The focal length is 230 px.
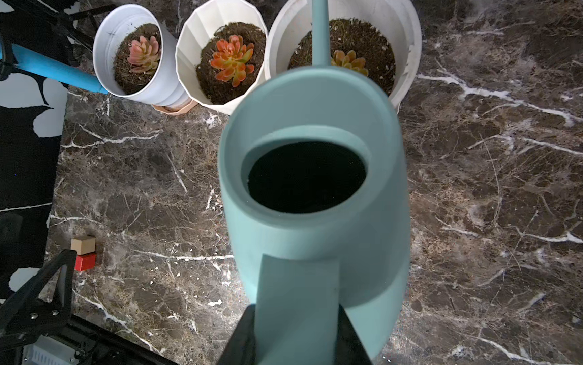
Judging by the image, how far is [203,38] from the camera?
0.339 m

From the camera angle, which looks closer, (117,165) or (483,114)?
(483,114)

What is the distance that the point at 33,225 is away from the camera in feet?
1.828

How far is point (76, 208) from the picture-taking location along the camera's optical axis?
527 millimetres

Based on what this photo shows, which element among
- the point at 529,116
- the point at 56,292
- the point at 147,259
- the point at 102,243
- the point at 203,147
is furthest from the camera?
the point at 102,243

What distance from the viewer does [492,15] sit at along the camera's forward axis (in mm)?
335

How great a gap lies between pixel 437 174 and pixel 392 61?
17.7 cm

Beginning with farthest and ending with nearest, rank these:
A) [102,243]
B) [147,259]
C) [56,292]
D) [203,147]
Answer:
[102,243], [147,259], [203,147], [56,292]

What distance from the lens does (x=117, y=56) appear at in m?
0.380

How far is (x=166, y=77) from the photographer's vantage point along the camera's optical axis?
350 mm

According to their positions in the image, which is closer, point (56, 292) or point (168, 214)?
point (56, 292)

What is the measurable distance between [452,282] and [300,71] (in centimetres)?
39.2

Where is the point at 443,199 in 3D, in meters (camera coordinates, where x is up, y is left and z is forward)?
(-0.025, -0.233, 0.347)

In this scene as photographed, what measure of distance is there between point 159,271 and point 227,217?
0.479 meters

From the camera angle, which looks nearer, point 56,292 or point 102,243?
point 56,292

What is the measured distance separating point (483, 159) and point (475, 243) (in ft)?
0.384

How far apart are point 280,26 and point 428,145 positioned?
27.0 cm

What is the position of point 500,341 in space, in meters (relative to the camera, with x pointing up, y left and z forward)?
(-0.214, -0.304, 0.328)

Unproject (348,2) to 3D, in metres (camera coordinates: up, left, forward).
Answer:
(0.199, -0.068, 0.269)

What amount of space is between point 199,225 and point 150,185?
0.139m

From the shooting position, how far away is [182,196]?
0.458m

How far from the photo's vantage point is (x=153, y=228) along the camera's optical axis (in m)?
0.474

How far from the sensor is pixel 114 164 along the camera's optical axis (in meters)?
0.501
